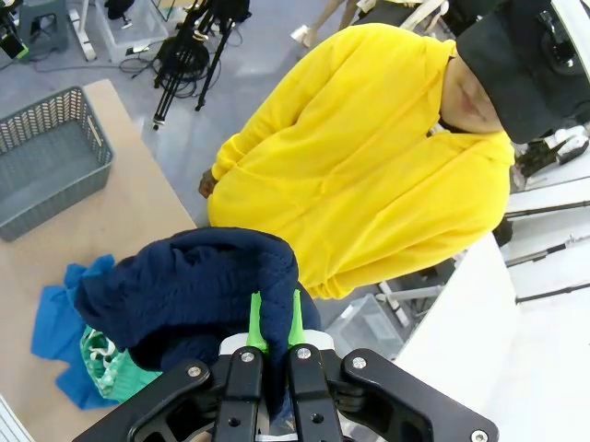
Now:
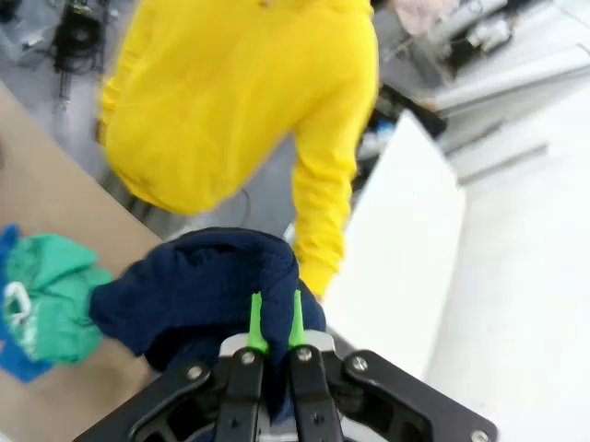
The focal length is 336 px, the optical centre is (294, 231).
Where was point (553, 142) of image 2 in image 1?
out of view
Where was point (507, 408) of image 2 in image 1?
out of view
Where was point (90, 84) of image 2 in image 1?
[187, 110]
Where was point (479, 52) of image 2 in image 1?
[554, 155]
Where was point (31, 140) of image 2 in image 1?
[142, 171]
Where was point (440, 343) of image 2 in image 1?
out of view
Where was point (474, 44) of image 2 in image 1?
[550, 146]
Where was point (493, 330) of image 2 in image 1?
out of view
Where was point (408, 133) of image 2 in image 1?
[485, 241]
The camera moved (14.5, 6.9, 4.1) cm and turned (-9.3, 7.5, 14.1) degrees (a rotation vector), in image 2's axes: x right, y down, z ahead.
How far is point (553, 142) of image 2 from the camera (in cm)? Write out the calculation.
In image 1: out of view, so can't triangulate
Depth by eye ≈ 200.0 cm
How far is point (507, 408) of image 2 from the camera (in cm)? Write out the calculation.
In image 1: out of view, so can't triangulate
Depth by eye ≈ 111.0 cm
